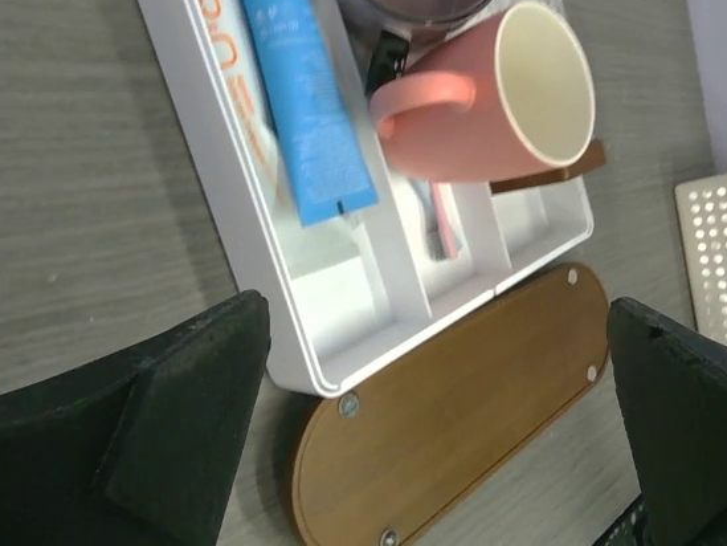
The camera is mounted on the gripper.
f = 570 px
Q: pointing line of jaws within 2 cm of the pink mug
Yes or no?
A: No.
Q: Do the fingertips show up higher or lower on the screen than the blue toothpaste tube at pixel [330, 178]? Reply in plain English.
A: In the photo, the fingertips appear lower than the blue toothpaste tube at pixel [330, 178].
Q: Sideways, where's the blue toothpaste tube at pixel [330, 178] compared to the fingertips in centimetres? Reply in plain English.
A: I need to move sideways to line up with the blue toothpaste tube, and the move is 5.1 cm left.
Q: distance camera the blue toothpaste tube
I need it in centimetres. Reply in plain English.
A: The blue toothpaste tube has a depth from the camera of 26.8 cm.
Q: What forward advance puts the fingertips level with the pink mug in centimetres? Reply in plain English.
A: The fingertips would come level with the pink mug after a forward move of 12.4 cm.
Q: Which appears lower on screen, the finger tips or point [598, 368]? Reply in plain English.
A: In the image, point [598, 368] appears lower than the finger tips.
